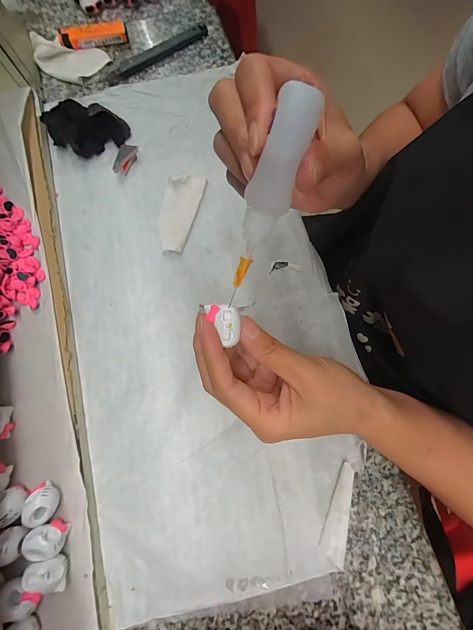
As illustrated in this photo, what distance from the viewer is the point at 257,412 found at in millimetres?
159

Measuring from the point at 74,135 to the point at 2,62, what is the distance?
93mm

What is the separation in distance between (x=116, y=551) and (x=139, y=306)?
0.643 feet

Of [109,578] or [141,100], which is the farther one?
[141,100]

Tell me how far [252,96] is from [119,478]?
274 millimetres

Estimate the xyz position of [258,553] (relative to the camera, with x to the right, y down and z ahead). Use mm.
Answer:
(17, 181, 221)

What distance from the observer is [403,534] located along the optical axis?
227mm

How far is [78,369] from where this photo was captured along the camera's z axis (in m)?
0.255

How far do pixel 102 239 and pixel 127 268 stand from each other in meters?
0.042

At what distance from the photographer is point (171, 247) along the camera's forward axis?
0.279 m

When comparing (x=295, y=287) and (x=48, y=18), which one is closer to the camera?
(x=295, y=287)

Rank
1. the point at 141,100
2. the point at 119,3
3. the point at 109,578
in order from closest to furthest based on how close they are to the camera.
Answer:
the point at 109,578
the point at 141,100
the point at 119,3

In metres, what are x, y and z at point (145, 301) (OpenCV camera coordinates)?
(-0.085, -0.013, 0.273)

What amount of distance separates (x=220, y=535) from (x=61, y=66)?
0.515 meters

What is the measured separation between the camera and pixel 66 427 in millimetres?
234

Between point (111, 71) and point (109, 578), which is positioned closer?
point (109, 578)

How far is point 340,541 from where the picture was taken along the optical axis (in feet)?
0.712

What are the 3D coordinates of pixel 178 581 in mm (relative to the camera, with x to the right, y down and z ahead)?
(-43, 199, 219)

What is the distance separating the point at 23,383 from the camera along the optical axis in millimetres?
247

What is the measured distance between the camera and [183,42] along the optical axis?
0.348 m

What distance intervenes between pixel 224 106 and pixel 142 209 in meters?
0.188

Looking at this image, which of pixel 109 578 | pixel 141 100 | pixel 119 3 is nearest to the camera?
pixel 109 578

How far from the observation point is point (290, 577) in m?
0.217
